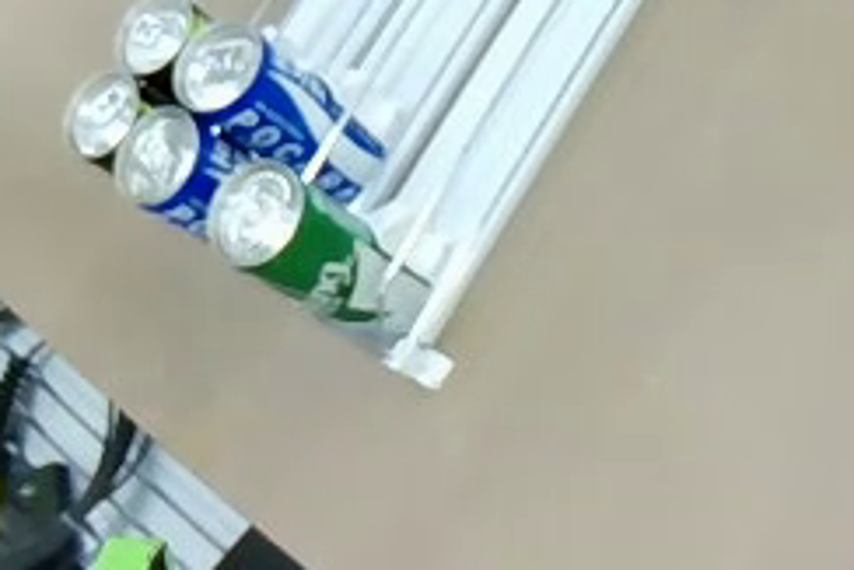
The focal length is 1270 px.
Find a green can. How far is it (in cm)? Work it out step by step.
Pixel: (271, 229)
Opposite edges: (288, 292), (348, 211)
Apparent size = sqrt((348 - 288)**2 + (292 - 211)**2) = 101 px
Real size ~ 4.8 cm
Depth = focal length * real size / apparent size = 1270 * 4.8 / 101 = 60.4 cm
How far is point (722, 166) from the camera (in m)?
0.650
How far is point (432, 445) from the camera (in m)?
0.650
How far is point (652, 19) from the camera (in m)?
0.696
